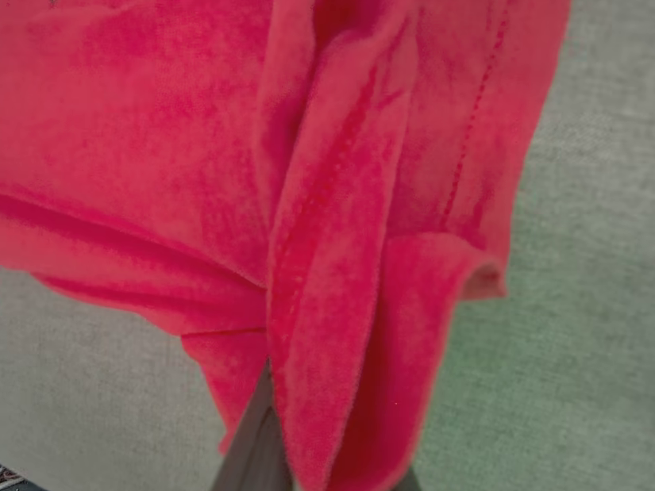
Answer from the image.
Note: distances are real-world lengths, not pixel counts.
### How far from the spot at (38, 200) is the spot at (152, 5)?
7.7 cm

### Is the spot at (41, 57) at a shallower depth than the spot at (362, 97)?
no

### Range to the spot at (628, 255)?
10.2 cm

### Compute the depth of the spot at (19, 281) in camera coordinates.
14.6 cm

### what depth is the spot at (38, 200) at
13.5 cm

